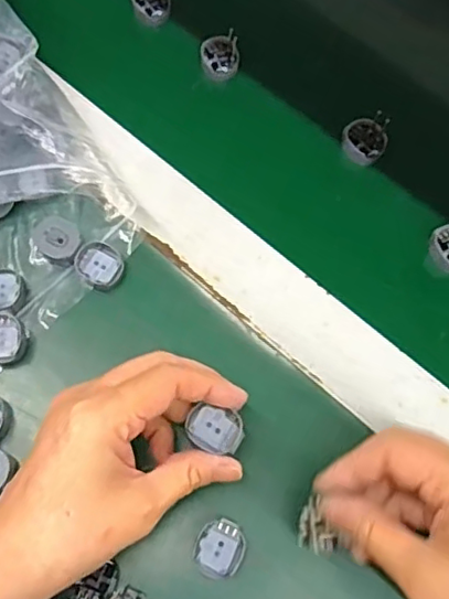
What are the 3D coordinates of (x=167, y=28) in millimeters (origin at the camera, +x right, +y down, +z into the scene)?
(-42, -198, 471)

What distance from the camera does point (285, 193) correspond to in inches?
17.58

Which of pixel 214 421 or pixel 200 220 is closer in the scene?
pixel 214 421

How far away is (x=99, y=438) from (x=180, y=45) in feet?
1.010

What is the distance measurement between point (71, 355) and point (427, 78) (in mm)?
497

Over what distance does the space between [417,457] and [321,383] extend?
0.095 metres

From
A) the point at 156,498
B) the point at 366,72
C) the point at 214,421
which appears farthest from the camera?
the point at 366,72

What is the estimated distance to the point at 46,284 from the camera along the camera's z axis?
0.392 metres

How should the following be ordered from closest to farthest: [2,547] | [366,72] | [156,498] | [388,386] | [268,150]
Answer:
[2,547], [156,498], [388,386], [268,150], [366,72]

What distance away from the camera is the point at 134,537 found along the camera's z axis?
0.290 m

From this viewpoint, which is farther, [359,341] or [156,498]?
[359,341]

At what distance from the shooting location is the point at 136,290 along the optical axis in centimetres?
39.4

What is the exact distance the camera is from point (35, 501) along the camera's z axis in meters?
0.274

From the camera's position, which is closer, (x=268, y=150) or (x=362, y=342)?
(x=362, y=342)

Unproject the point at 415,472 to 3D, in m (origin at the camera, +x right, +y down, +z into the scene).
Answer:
(0.083, 0.075, 0.289)

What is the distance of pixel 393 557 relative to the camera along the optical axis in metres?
0.288

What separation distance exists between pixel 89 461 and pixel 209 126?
265mm

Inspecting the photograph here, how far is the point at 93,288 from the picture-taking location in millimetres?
393

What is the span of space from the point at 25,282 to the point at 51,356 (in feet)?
0.157

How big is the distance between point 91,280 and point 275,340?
0.116 metres

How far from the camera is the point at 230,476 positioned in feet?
1.064

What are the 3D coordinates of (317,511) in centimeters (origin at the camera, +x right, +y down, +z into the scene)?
(4.6, 10.5, 32.5)

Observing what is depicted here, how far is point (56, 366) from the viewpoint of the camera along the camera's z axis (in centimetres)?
38.2
